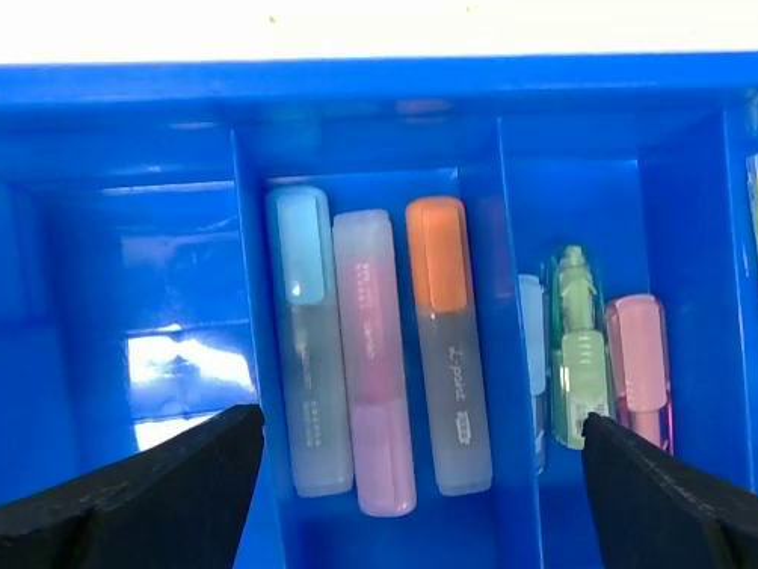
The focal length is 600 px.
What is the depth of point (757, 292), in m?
0.272
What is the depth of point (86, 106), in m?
0.149
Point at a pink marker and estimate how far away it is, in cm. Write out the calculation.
Location: (363, 233)
Edges: (360, 212), (388, 514)
Size in pixels = √((388 - 360)² + (514 - 212)²) = 303 px
Real size ≈ 11.6 cm
Distance = focal length · real size / size in pixels = 600 · 11.6 / 303 = 23.0 cm
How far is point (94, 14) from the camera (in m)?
0.221
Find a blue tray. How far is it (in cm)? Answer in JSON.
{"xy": [118, 308], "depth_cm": 22.3}
